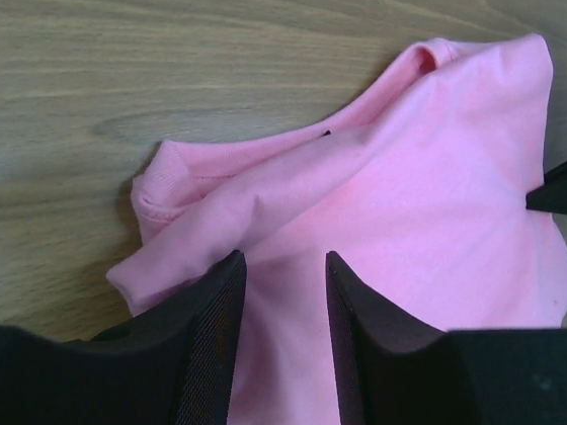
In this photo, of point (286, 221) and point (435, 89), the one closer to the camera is point (286, 221).
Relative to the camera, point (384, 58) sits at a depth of 20.5 cm.
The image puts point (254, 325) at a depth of 15.5 cm.
